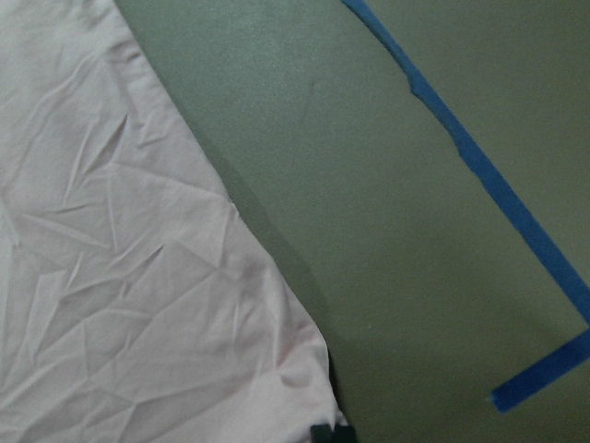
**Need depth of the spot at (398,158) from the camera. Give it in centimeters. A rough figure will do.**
21

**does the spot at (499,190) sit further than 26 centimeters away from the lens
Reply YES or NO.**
NO.

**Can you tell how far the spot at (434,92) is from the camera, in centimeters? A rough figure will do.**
22

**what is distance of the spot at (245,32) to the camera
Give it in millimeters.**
237

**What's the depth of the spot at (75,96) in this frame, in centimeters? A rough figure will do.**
24

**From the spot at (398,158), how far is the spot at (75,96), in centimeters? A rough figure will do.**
18

